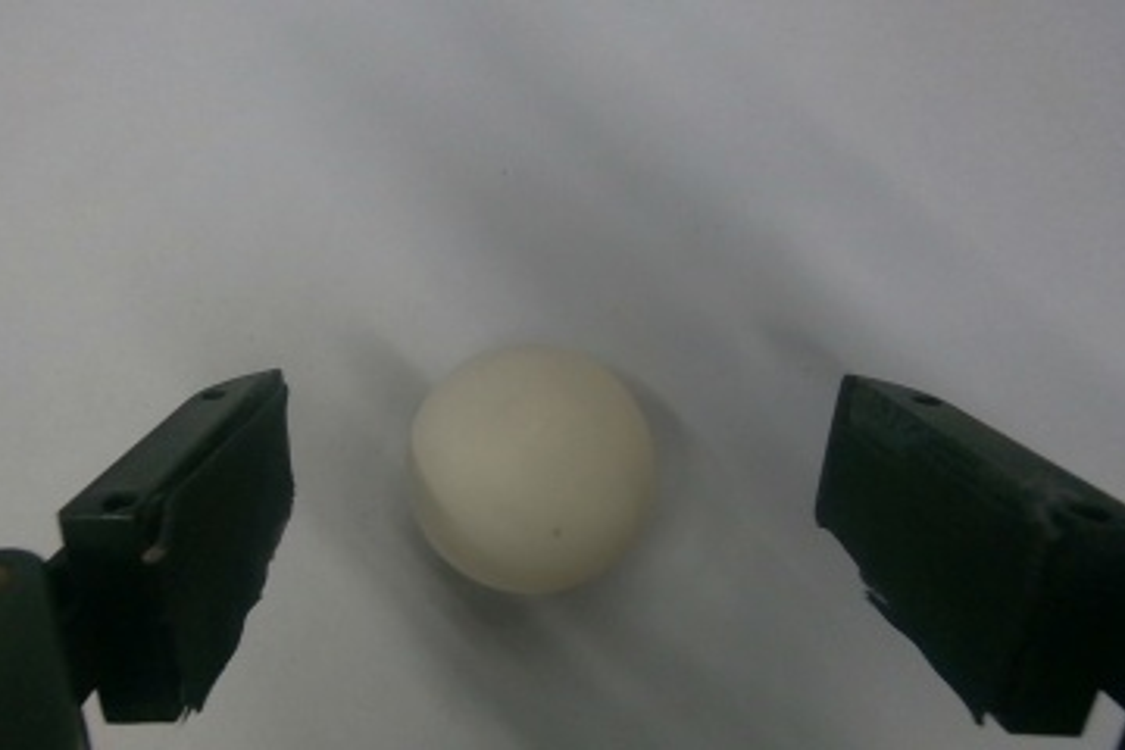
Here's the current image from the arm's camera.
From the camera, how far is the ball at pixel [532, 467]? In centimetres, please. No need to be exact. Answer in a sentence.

The distance from the camera to the ball at pixel [532, 467] is 10 centimetres.

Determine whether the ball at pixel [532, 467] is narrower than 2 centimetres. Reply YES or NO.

NO

